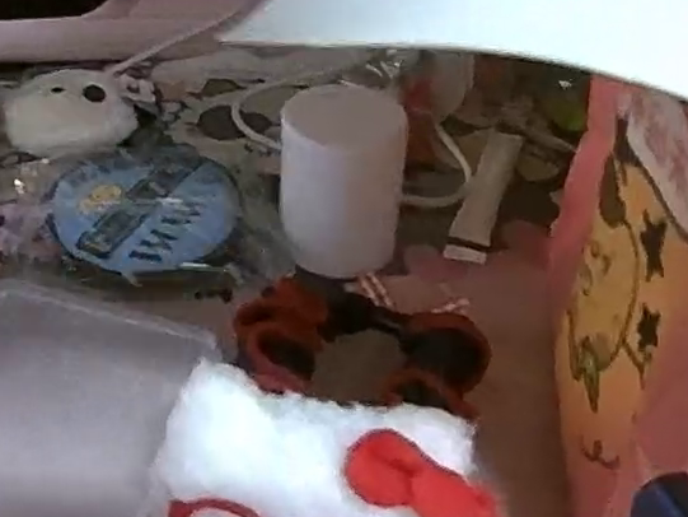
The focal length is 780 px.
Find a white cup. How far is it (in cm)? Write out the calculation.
Position in the image: (344, 138)
Edges: (280, 180), (402, 183)
Span in pixels = √((402 − 280)² + (183 − 180)²) = 122 px
Real span ≈ 3.8 cm
Depth = focal length × real span / span in pixels = 780 × 3.8 / 122 = 24.3 cm
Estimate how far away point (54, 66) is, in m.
0.37
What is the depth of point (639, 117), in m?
0.14
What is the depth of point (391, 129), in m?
0.23
